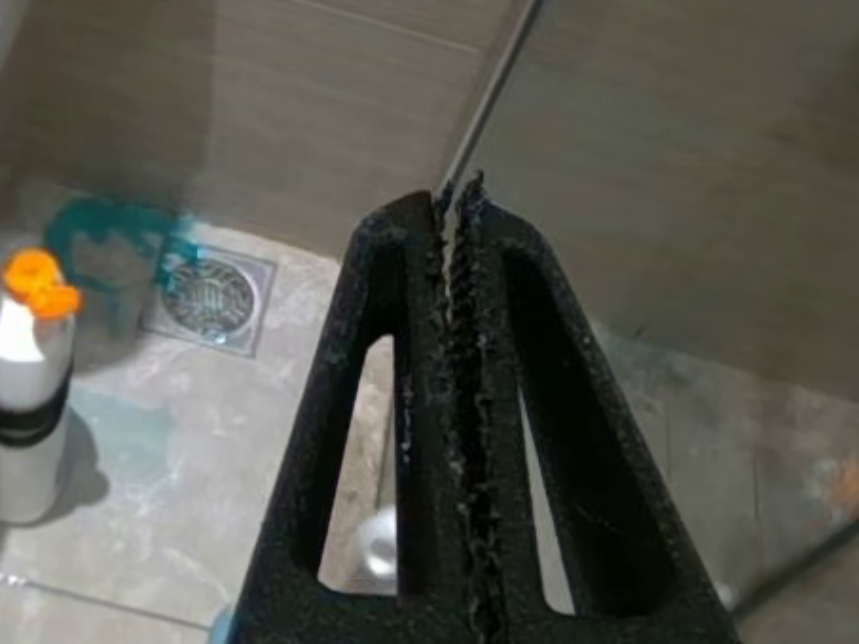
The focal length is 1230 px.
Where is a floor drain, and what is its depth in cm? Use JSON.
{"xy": [211, 281], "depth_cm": 106.7}
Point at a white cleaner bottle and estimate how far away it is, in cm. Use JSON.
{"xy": [25, 338], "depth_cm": 71.6}
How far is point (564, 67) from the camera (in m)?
0.86
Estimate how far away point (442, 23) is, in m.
0.88
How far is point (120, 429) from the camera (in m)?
0.96
